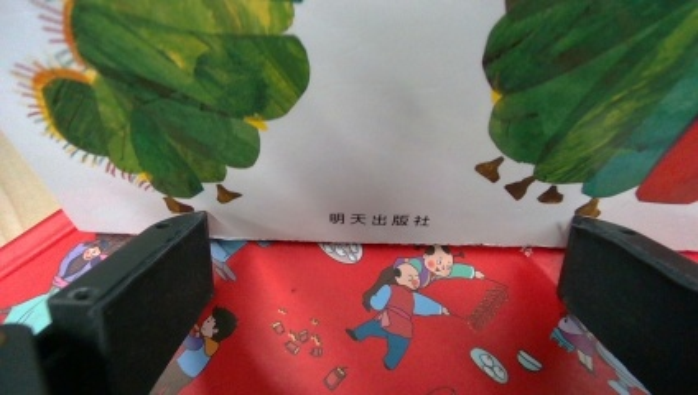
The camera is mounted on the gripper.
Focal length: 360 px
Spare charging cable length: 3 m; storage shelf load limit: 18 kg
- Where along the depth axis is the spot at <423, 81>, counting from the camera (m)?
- 0.06 m
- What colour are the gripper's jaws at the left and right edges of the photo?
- Black
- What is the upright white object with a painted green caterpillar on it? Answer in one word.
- Book
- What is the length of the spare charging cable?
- 3 m
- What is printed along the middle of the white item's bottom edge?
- A short line of small dark Chinese characters is printed there.
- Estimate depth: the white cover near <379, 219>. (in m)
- 0.08 m
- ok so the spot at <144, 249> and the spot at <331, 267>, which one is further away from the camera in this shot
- the spot at <331, 267>
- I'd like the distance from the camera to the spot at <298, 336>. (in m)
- 0.09 m
